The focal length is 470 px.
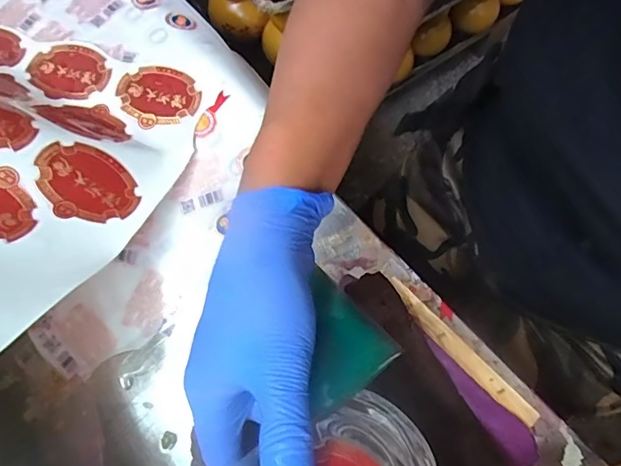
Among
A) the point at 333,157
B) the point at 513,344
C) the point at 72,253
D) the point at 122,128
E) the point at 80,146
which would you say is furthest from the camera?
the point at 513,344

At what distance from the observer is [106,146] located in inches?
14.09

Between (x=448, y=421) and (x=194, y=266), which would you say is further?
(x=194, y=266)

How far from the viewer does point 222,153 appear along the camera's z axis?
0.38 metres

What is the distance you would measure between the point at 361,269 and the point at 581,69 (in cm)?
18.7

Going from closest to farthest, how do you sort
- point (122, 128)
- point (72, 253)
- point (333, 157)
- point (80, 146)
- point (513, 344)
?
point (333, 157) → point (72, 253) → point (80, 146) → point (122, 128) → point (513, 344)

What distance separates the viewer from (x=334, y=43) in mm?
262

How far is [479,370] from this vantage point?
286 millimetres

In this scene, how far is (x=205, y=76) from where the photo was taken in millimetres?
399

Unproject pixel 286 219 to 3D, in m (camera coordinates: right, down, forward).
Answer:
(-0.011, -0.007, 0.224)

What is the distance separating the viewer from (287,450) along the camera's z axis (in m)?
0.19

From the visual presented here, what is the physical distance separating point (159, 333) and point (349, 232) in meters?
0.16

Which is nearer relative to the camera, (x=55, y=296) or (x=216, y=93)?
(x=55, y=296)

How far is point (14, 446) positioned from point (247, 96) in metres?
0.31

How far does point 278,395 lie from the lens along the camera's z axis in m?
0.20

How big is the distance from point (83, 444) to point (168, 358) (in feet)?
0.27

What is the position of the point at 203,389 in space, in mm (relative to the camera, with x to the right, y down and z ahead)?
(-50, 74, 222)

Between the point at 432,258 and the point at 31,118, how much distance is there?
36.3cm

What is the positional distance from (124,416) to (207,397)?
0.15 m

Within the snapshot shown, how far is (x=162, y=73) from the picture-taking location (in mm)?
405

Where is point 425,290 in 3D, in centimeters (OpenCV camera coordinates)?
(8.3, 4.1, 33.6)

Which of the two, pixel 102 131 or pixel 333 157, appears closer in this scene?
pixel 333 157

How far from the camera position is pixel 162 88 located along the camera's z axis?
400mm
